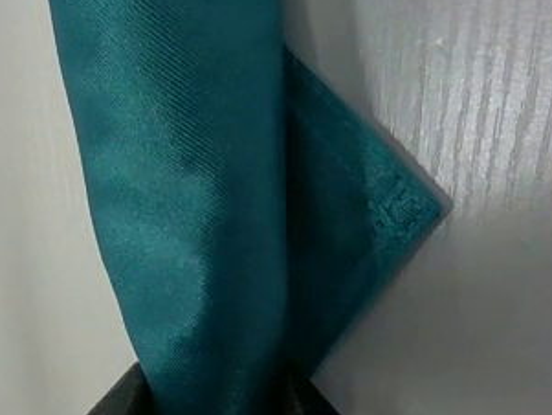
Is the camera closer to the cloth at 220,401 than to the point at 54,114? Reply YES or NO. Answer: YES.
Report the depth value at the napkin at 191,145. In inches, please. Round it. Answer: 5 inches.
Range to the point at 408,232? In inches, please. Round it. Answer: 5 inches.
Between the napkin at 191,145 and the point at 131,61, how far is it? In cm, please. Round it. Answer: 2 centimeters.
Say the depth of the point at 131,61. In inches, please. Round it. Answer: 5 inches.
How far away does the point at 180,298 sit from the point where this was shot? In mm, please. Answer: 126 millimeters.
